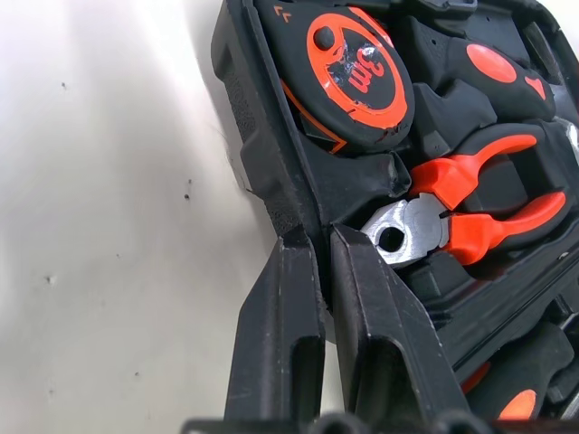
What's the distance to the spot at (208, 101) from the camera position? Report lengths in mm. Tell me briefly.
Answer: About 128 millimetres from the camera.
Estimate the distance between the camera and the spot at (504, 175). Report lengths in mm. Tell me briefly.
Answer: Looks like 149 millimetres.
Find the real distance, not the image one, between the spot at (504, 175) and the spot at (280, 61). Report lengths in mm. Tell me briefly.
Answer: Somewhere around 108 millimetres.
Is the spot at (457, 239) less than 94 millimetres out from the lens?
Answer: no
